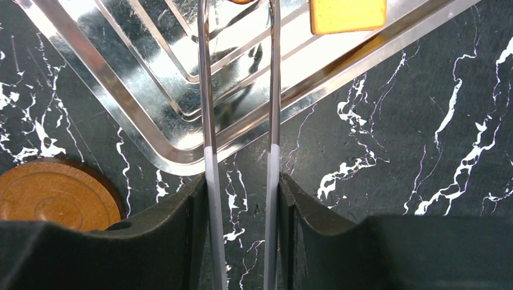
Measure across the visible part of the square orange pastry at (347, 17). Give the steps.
True span ≈ 5.7 cm
Opposite edges: (310, 17), (386, 17)
Apparent span = 386 − 310 = 76 px
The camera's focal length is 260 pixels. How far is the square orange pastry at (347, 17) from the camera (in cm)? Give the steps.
Depth = focal length × true span / apparent span = 260 × 5.7 / 76 = 19.5 cm
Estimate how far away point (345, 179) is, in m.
0.249
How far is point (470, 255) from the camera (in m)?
0.031
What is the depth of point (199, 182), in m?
0.122
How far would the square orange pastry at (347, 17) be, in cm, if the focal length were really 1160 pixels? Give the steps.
Depth = focal length × true span / apparent span = 1160 × 5.7 / 76 = 87.0 cm
